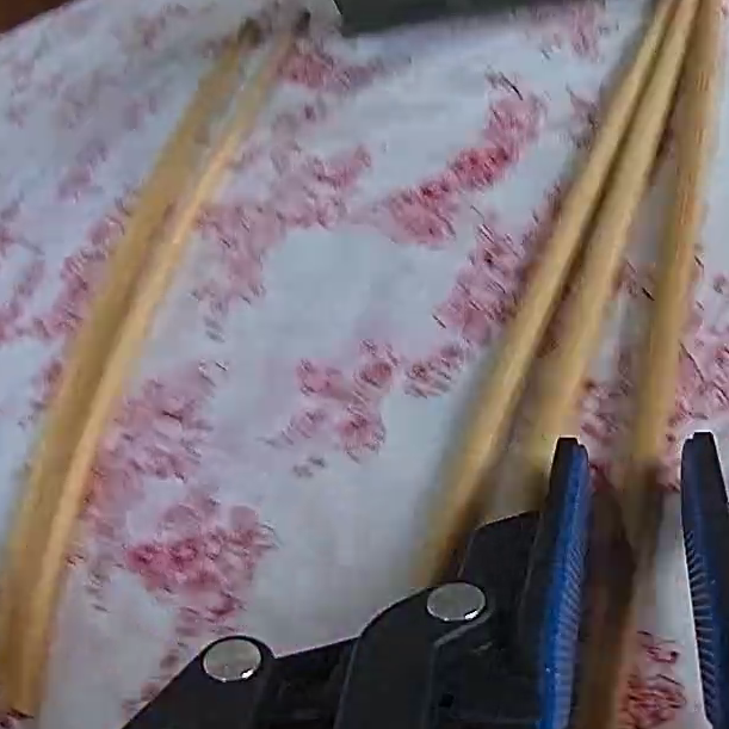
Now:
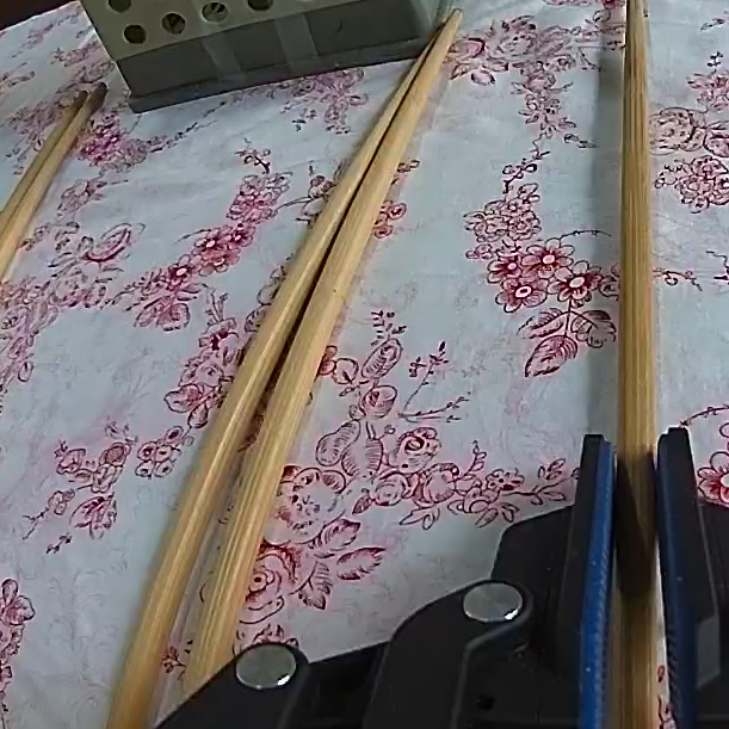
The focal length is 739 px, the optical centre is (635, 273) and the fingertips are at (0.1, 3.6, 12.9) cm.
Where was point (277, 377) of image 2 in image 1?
[570, 292]
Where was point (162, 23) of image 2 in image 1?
out of view
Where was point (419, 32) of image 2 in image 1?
out of view
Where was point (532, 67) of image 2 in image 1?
out of view
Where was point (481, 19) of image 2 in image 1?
out of view
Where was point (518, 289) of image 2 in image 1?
out of view
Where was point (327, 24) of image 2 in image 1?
out of view
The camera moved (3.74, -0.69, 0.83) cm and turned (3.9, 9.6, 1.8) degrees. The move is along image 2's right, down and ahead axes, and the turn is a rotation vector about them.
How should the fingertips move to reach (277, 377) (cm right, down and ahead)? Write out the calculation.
In image 1: (570, 292)
Lens distortion: too large to triangulate
Depth by eye ≈ 14.8 cm
Right of the camera ≈ -7.9 cm
Down from the camera ≈ 2.3 cm
Offset = (right, down, depth) − fingertips = (-7.9, 2.3, 14.8) − (0.1, 3.6, 12.9) = (-8.0, -1.3, 1.9) cm
Would the fingertips close on that exact spot? no
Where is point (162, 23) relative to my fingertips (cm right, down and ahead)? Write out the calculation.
In image 1: out of view, so can't triangulate
Depth by eye ≈ 20.4 cm
Right of the camera ≈ -16.2 cm
Down from the camera ≈ -8.6 cm
Offset = (right, down, depth) − fingertips = (-16.2, -8.6, 20.4) − (0.1, 3.6, 12.9) = (-16.3, -12.2, 7.5) cm
Would the fingertips close on that exact spot? no
